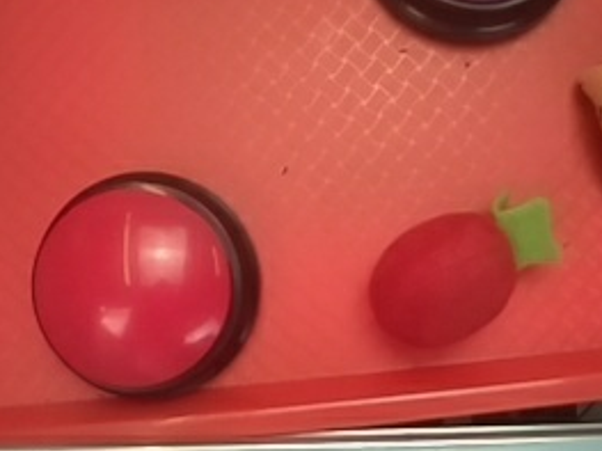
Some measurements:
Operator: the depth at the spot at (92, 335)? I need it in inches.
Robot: The spot at (92, 335) sits about 10.9 inches away.
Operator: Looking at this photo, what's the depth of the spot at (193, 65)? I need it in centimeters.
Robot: About 32.3 centimeters from the camera.
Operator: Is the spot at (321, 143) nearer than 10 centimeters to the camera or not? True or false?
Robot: false
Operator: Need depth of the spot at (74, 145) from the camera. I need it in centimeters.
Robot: It's 32.2 centimeters away.
